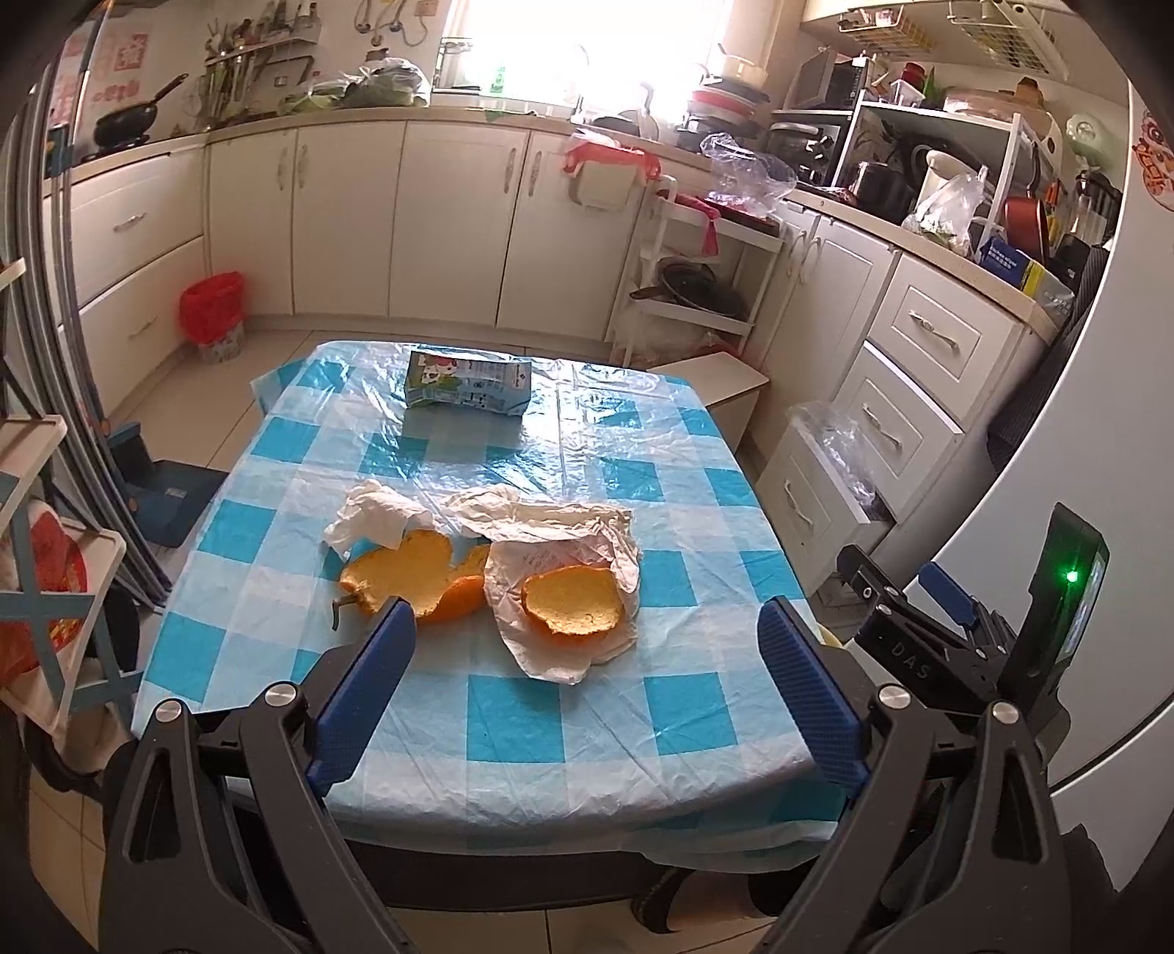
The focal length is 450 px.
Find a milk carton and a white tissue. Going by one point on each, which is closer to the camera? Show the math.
Milk carton: at (470, 381), depth ≈ 41.5 cm
White tissue: at (375, 514), depth ≈ 26.9 cm
Comparison: 26.9 < 41.5
Closer: white tissue
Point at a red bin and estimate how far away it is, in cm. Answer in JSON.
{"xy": [213, 315], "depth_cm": 99.0}
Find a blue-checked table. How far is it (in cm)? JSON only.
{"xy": [514, 720], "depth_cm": 23.3}
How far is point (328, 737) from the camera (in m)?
0.07
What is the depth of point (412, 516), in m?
0.28
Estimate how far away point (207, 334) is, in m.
1.01
